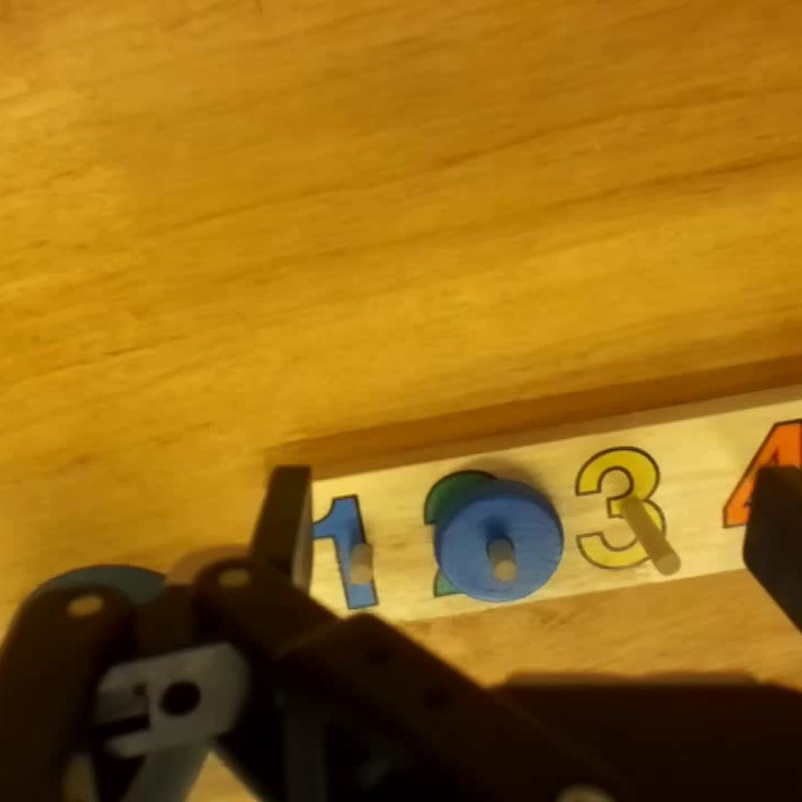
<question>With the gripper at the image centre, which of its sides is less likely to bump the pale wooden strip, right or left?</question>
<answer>left</answer>
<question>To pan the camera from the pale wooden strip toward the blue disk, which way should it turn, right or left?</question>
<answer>left</answer>
